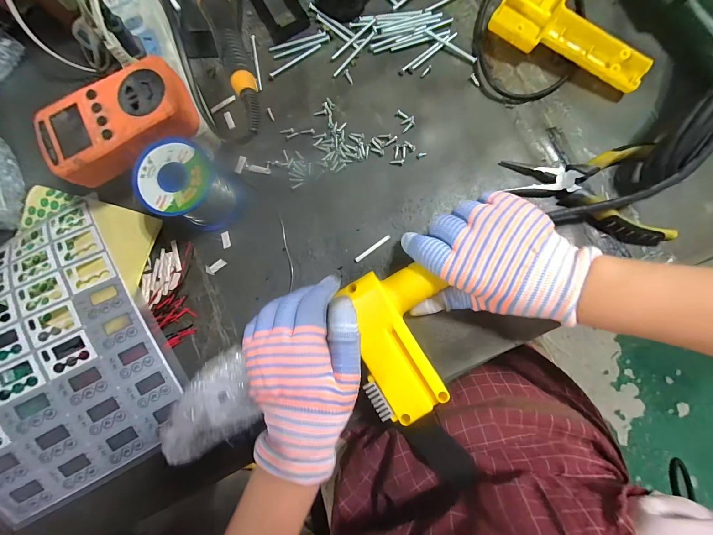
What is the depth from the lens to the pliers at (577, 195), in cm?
27.8
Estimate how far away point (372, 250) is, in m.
0.291
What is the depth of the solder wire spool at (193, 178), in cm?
27.8
